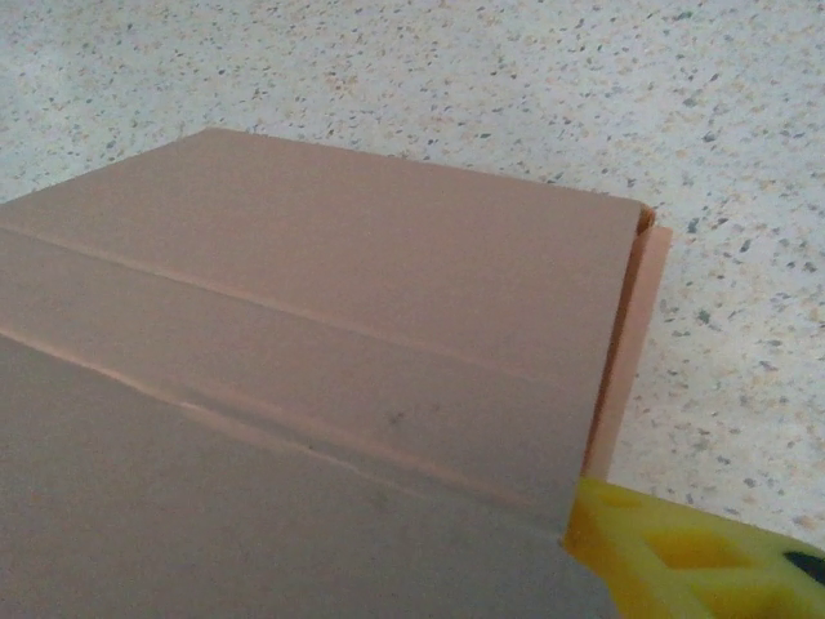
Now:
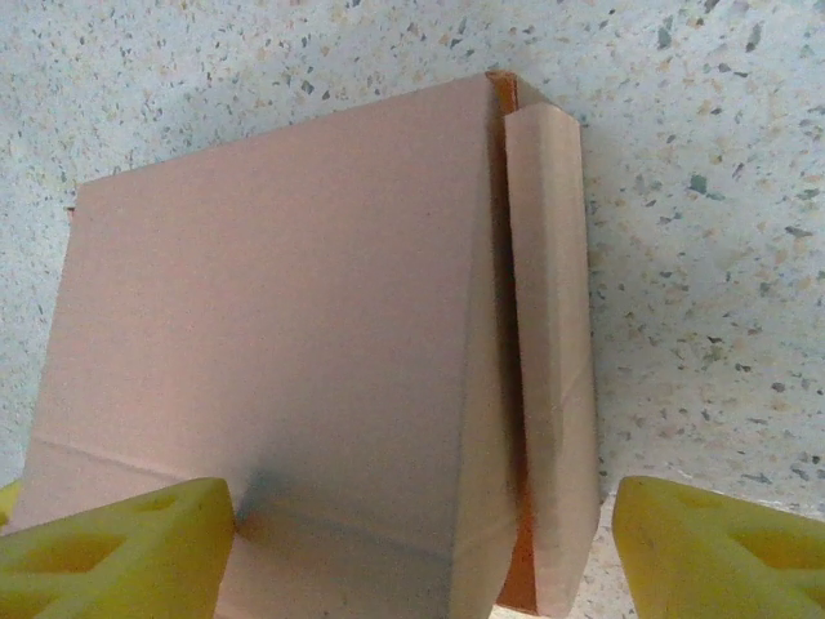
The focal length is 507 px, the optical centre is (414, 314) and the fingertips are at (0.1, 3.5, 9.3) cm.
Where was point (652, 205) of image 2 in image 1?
[670, 322]
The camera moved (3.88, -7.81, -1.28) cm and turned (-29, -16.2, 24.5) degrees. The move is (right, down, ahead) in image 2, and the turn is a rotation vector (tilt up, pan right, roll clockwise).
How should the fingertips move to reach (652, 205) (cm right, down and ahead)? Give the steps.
Same point in image 1: (670, 322)
Lens distortion: small
With the camera's turn undone = (670, 322) rotated by (29, 16.2, -24.5) degrees = (876, -200)
Shift in y = -200 - 205 = -405 px
Pixels from centre = -200 - 314 = -514 px
Depth = (focal length * move down - pixels from centre * move ahead) / shift = (507 * (-7.81) - (-514) * (-1.28)) / (-405) = (-3959.67 - 657.92) / (-405) = -4617.59 / (-405) = 11.4 cm
Right of the camera = (x - centre x) * depth / focal length = (652 - 414) * 11.4 / 507 = 5.4 cm
Down from the camera = (y - centre y) * depth / focal length = (205 - 314) * 11.4 / 507 = -2.5 cm
From the fingertips = (right, down, depth) - fingertips = (5.4, -2.5, 11.4) - (0.1, 3.5, 9.3) = (5.3, -6.0, 2.1) cm
If I closed now, would that point be between the fingertips? no
